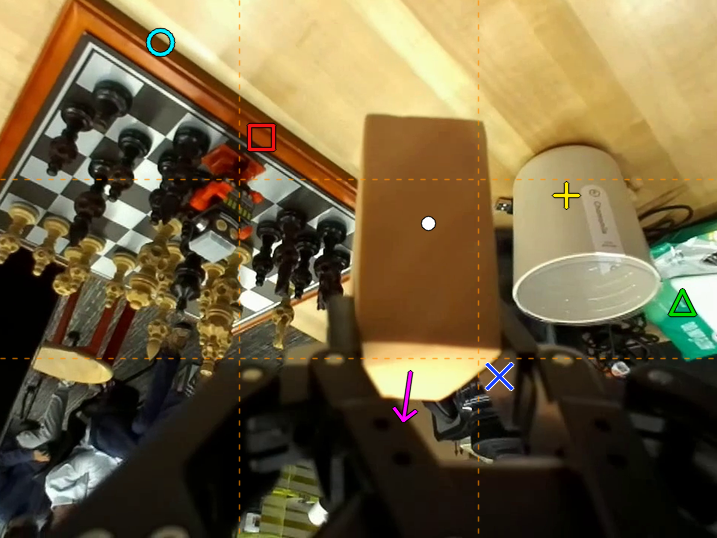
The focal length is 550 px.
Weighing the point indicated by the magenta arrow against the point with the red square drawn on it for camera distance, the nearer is the point indicated by the magenta arrow.
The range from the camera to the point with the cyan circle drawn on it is 40cm.
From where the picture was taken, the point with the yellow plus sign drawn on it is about 43cm away.
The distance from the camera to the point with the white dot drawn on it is 16cm.
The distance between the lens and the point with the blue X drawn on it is 15cm.
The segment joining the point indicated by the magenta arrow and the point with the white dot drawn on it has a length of 7cm.
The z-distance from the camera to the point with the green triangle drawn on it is 58cm.
